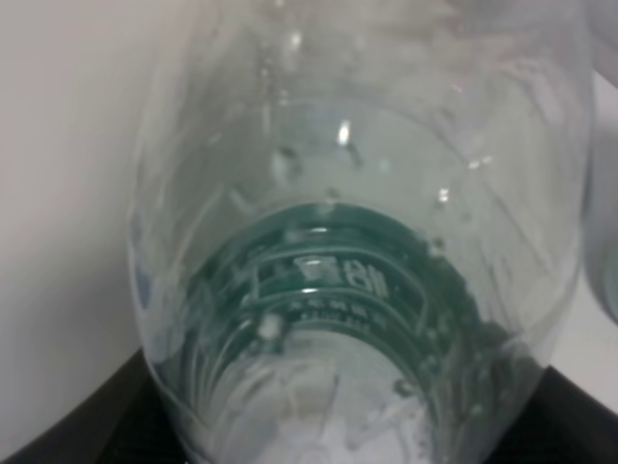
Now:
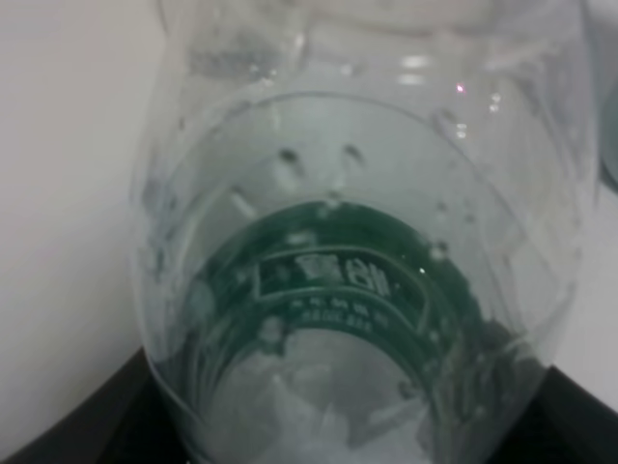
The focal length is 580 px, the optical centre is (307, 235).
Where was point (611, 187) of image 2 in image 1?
[604, 308]
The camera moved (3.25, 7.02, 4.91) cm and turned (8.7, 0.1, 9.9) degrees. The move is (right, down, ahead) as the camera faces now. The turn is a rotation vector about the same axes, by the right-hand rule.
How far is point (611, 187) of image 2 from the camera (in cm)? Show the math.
Match in image 1: (604, 308)
Lens distortion: small
With the camera's turn undone = (604, 308) rotated by (-8.7, -0.1, -9.9) degrees = (626, 345)
Shift in y = 345 - 187 = 158 px
Pixels from centre = 345 - 235 = 110 px
Depth = (focal length * move down - pixels from centre * move ahead) / shift = (580 * 7.02 - 110 * 4.91) / 158 = (4071.6 - 540.1) / 158 = 3531.5 / 158 = 22.4 cm
